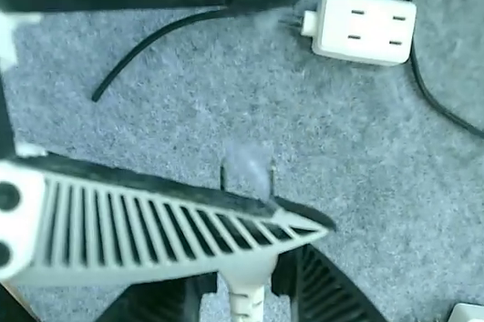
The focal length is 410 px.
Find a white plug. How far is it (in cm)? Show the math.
Location: (357, 28)
Endpoints: (302, 20), (412, 35)
Apparent span = √((412 − 302)² + (35 − 20)²) = 111 px
True span ≈ 5.7 cm
Distance = focal length × true span / apparent span = 410 × 5.7 / 111 = 21.1 cm
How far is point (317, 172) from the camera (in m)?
0.25
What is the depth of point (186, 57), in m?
0.22
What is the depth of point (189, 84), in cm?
22.8
